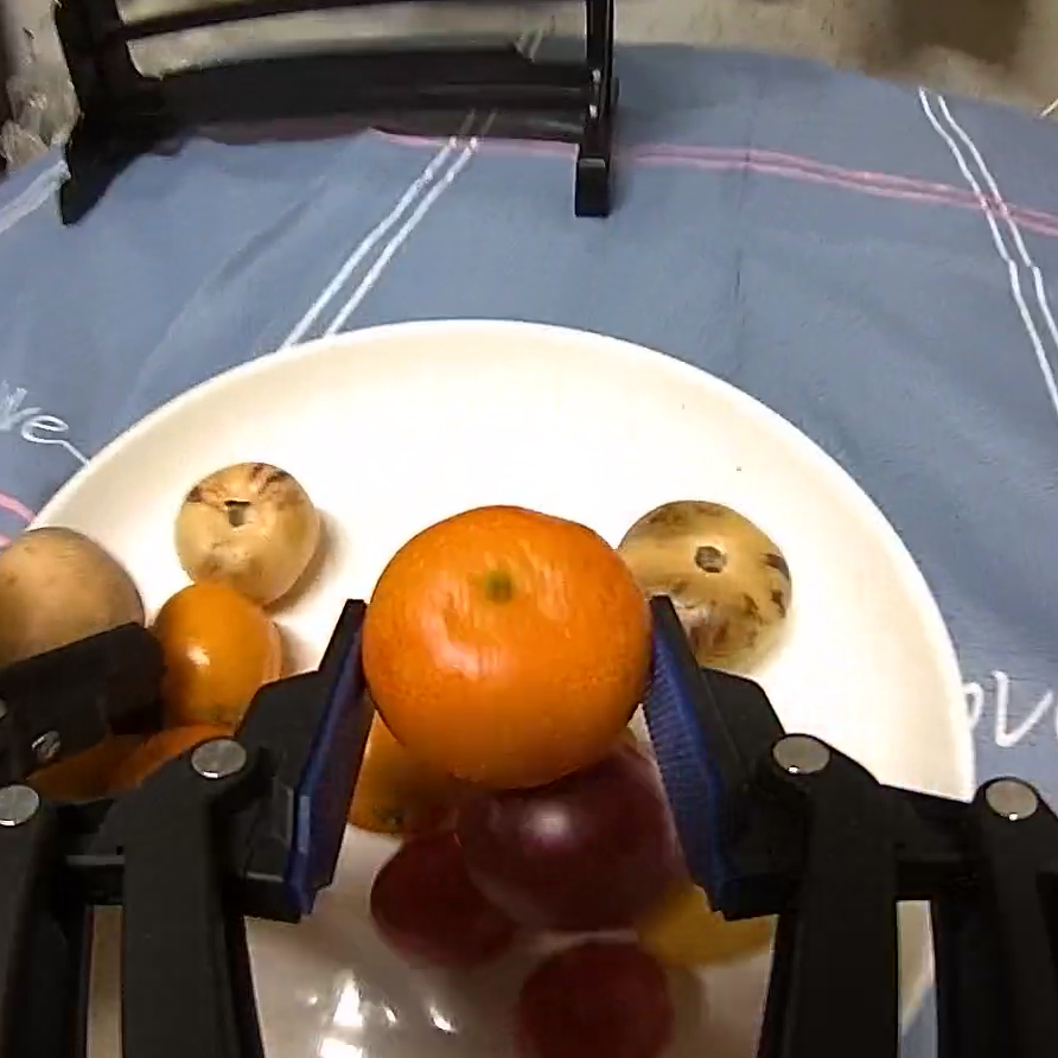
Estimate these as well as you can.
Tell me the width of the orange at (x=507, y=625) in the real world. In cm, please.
My estimate is 4.1 cm.
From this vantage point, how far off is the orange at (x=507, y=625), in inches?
3.7 in.
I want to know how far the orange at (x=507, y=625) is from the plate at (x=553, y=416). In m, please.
They're about 0.133 m apart.
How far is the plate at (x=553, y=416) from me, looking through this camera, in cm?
It's about 22.3 cm away.
